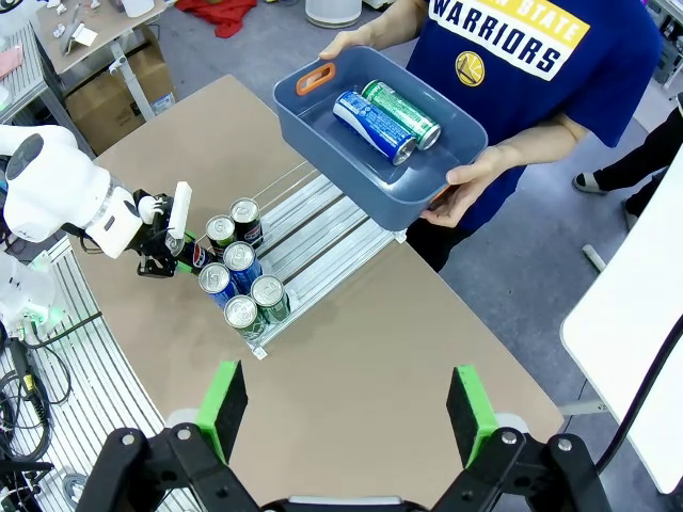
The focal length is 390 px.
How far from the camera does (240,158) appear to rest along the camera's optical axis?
0.851m

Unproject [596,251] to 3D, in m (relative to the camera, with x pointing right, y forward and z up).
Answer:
(1.391, 1.793, 0.083)

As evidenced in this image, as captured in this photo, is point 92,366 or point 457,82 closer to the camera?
point 457,82

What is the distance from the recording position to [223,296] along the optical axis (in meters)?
0.610

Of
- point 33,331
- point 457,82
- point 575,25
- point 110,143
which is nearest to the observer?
point 575,25

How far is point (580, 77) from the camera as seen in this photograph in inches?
18.09

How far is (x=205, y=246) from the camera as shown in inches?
30.04

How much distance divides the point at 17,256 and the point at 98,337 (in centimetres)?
148.1

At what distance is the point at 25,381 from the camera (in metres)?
0.709

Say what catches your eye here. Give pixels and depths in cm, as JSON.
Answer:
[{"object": "green can", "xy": [400, 112], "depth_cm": 54.2}, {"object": "blue can", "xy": [368, 118], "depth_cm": 54.4}, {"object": "blue-grey bin", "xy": [321, 112], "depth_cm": 60.9}]

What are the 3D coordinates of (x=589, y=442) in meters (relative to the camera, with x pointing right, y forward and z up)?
(1.191, 1.443, -0.839)

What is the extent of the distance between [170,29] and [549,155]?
2.868 meters

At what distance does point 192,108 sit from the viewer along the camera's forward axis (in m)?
0.908

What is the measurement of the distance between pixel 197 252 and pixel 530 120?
2.008 ft

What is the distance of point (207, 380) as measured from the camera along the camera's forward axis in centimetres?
67.1

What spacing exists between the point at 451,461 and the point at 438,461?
27 mm

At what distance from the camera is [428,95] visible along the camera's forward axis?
0.534m

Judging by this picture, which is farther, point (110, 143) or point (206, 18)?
point (206, 18)
